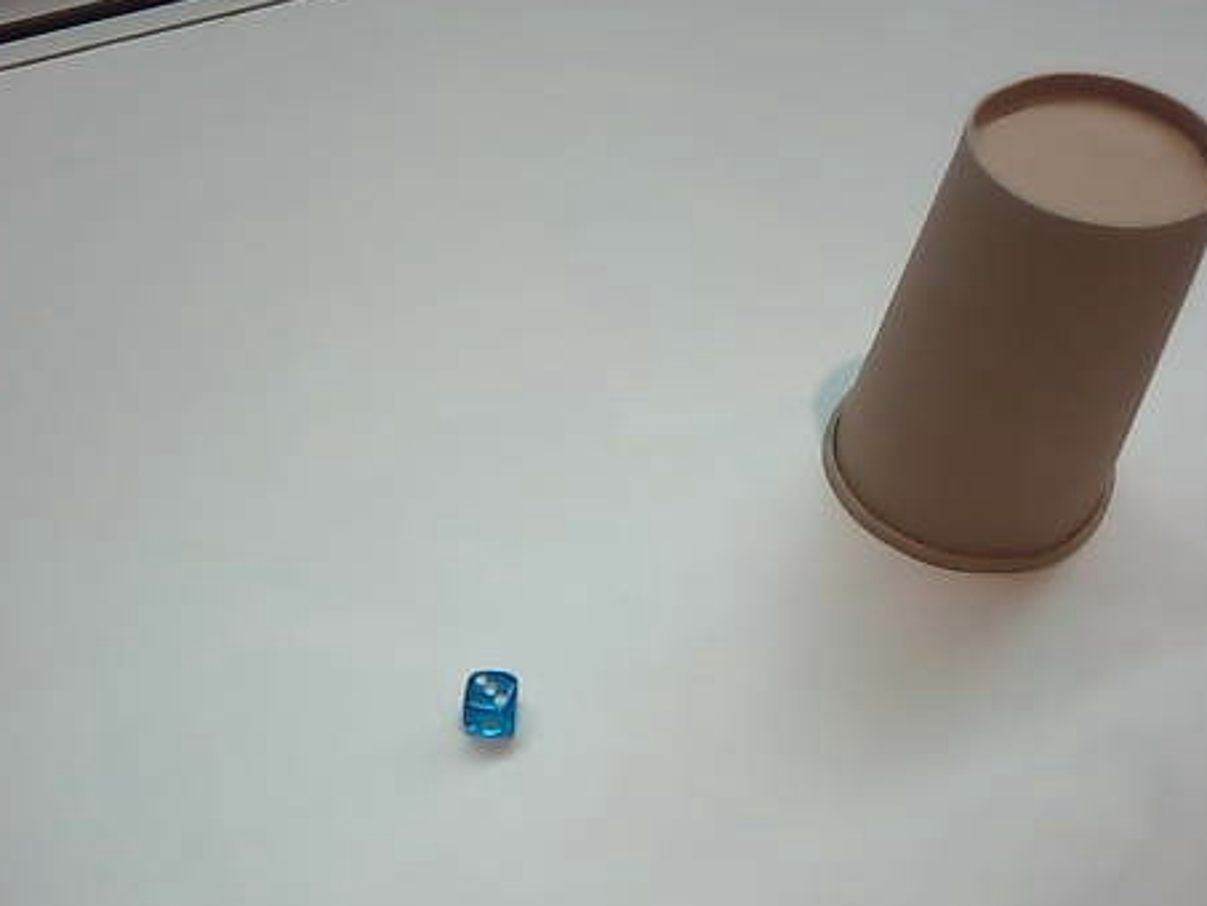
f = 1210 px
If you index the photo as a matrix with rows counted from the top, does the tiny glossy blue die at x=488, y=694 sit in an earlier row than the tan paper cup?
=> no
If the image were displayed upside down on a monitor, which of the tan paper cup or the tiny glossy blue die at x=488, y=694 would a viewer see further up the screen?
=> the tiny glossy blue die
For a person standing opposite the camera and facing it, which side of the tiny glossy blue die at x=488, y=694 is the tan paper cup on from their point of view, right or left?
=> left
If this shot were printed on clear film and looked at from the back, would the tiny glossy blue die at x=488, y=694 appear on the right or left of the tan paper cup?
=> right
